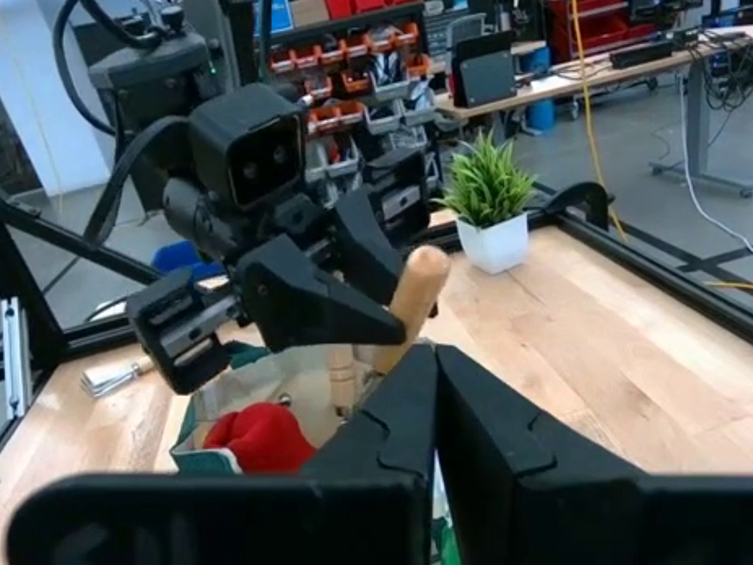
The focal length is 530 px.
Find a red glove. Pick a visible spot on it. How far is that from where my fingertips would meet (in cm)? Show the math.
Where the fingertips would meet: pixel (429, 363), depth: about 10.9 cm
Red glove: pixel (257, 432), depth: about 28.1 cm
Ahead = object depth - fingertip depth = 28.1 - 10.9 = 17.2 cm
Right of the fingertips: about -7.5 cm
Down from the fingertips: about 6.6 cm
Straight-line distance = sqrt(ahead^2 + right^2 + down^2) = sqrt(17.2^2 + (-7.5)^2 + 6.6^2) = 19.9 cm
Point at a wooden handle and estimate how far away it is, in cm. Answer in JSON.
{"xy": [425, 277], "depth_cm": 20.1}
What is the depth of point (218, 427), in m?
0.29
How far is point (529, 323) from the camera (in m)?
0.56
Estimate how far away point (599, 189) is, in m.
0.78
